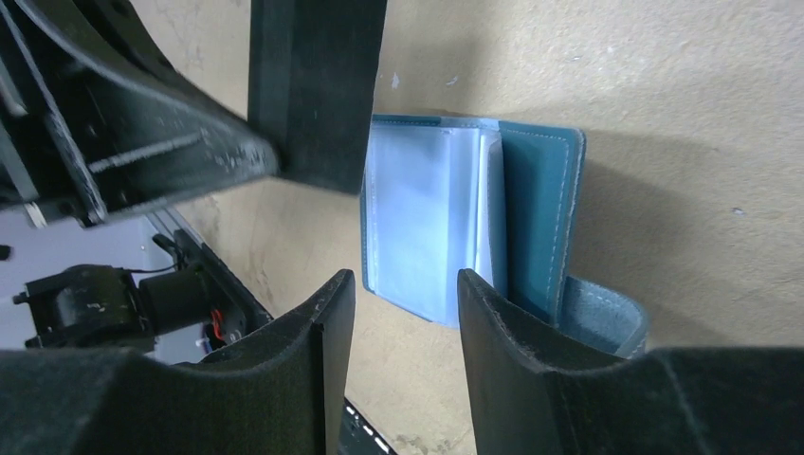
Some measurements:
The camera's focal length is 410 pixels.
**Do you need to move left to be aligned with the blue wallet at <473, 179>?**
no

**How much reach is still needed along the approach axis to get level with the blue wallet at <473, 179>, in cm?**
2.0

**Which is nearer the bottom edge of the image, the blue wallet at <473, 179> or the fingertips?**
the fingertips

